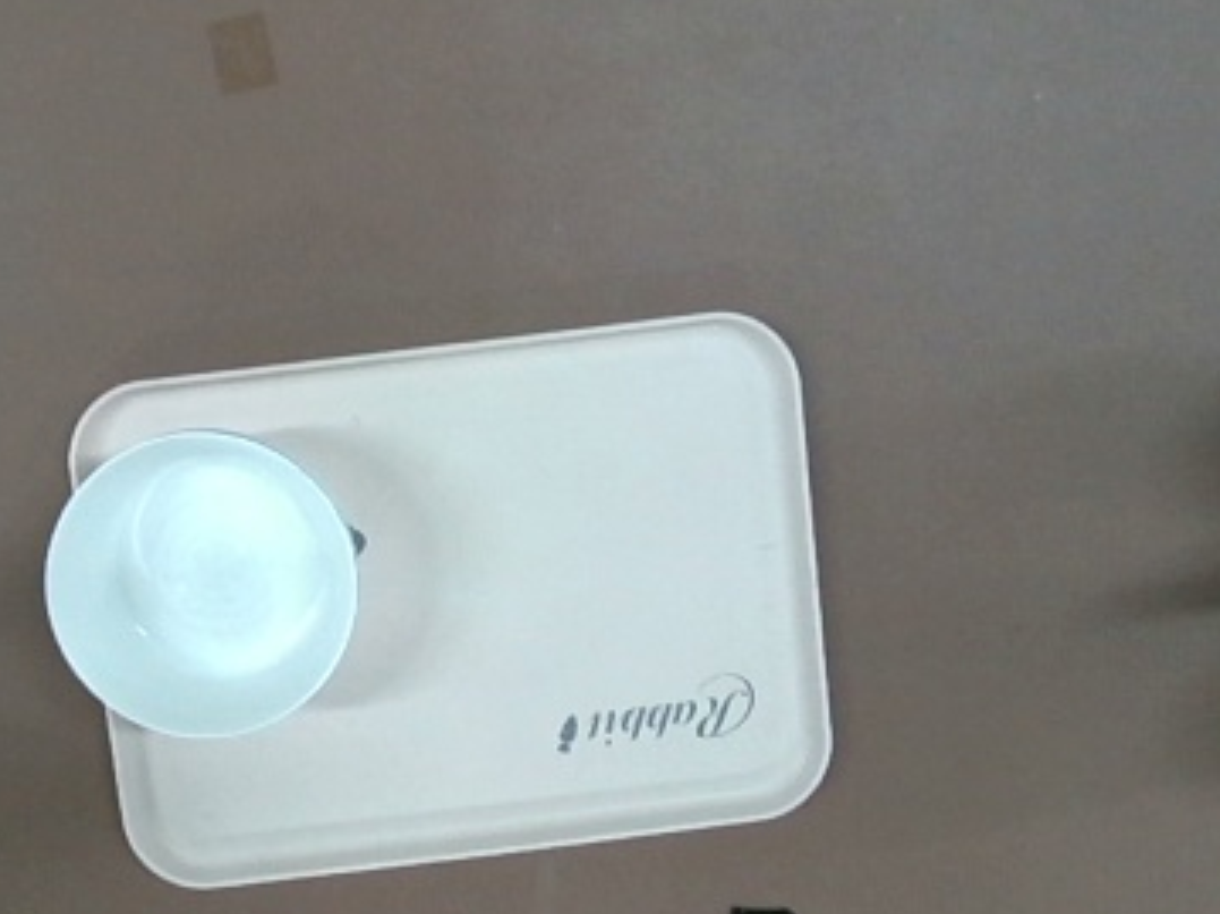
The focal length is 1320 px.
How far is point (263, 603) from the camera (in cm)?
54.6
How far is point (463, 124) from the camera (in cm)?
54.4
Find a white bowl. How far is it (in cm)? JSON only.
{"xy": [198, 562], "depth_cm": 54.5}
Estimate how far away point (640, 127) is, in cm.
54.5
